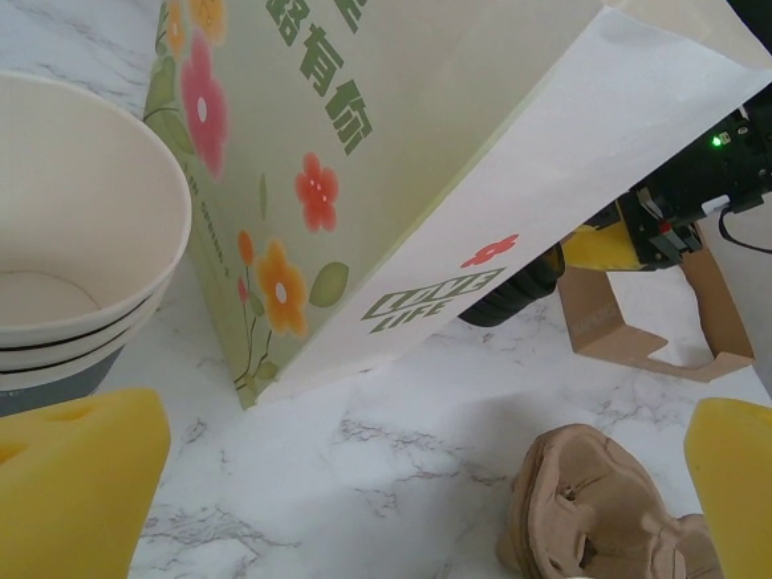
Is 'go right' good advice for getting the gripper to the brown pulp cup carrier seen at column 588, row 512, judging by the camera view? Yes.
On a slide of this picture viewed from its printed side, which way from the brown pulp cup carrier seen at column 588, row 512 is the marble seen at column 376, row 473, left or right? Left.
